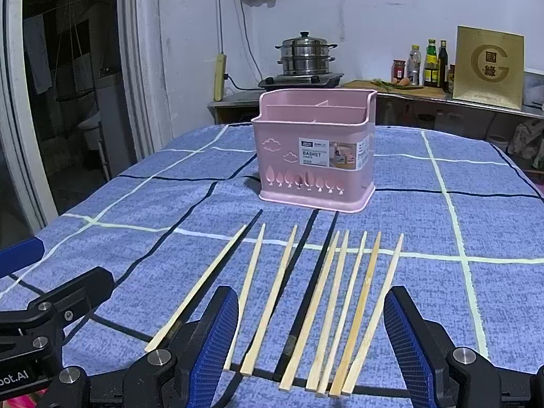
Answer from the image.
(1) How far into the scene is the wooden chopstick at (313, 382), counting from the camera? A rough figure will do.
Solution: 19 centimetres.
